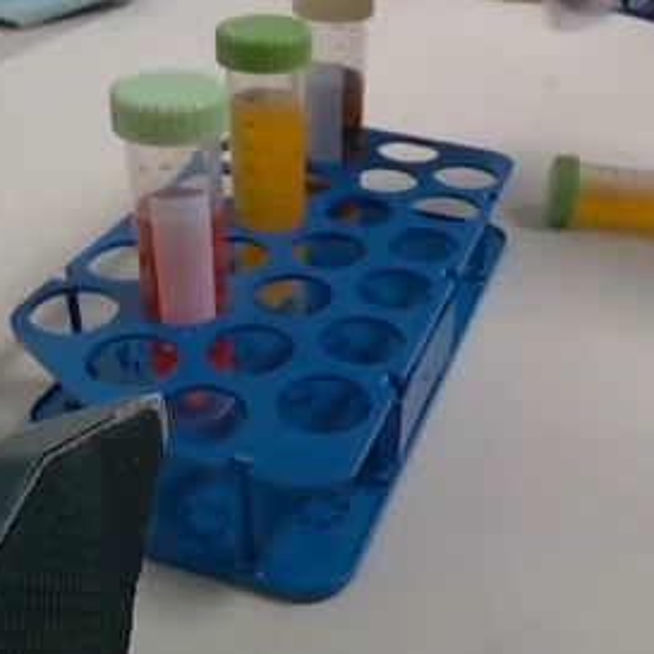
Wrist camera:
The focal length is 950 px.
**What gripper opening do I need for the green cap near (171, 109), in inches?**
I'd say 1.3 inches.

